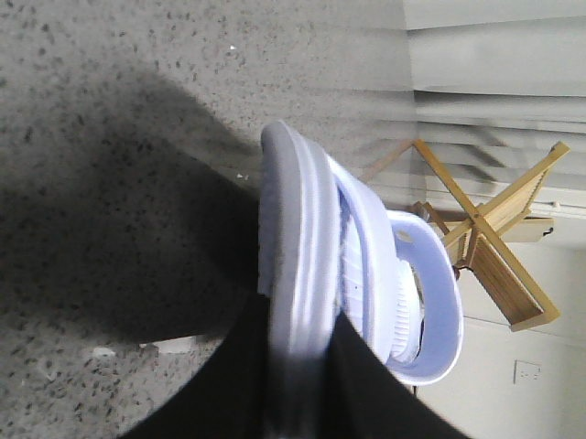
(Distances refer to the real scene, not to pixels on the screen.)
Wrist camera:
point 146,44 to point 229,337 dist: 10.9 centimeters
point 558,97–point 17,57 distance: 86.5 centimeters
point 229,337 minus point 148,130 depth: -7.0 centimeters
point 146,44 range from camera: 15.4 centimeters
